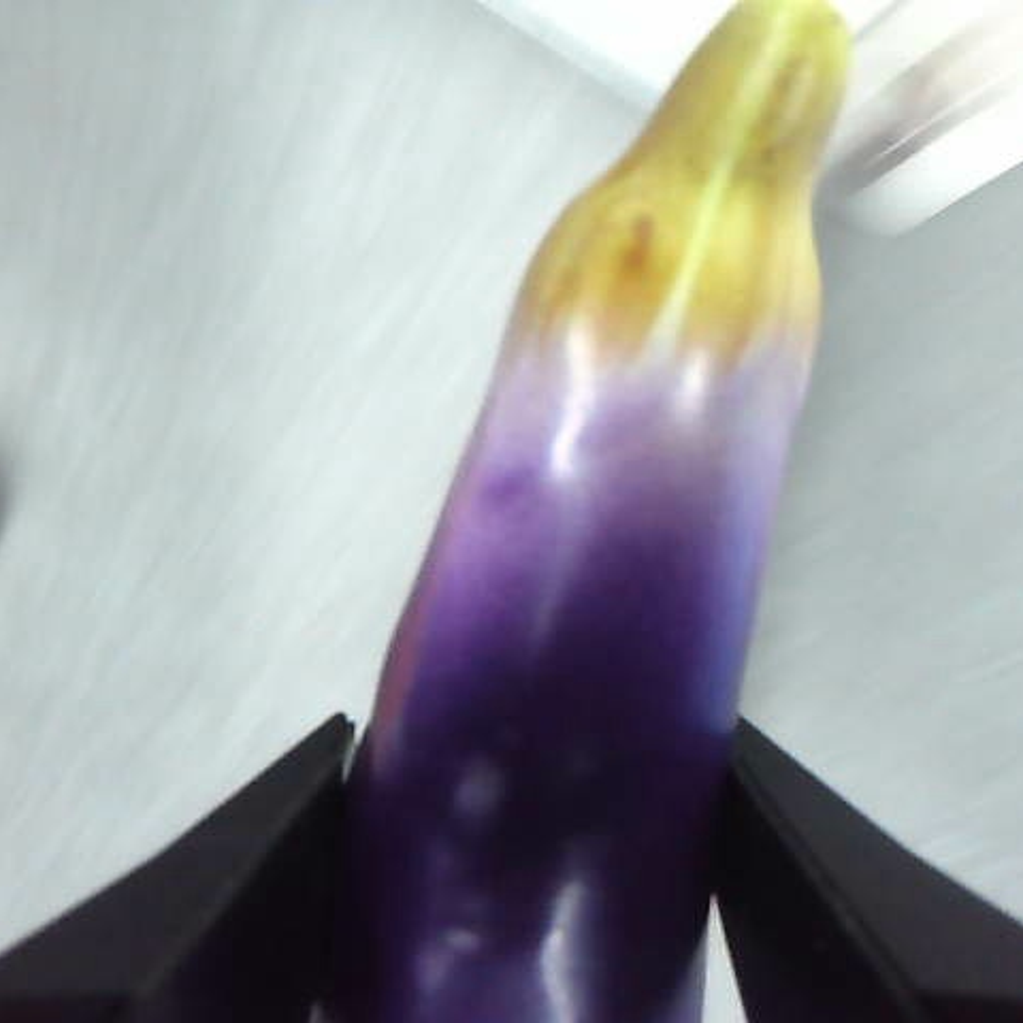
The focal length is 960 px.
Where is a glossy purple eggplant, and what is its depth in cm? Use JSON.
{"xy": [657, 491], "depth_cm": 9.0}
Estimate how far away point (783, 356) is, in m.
0.097
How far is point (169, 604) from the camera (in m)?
0.258
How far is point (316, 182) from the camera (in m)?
0.264
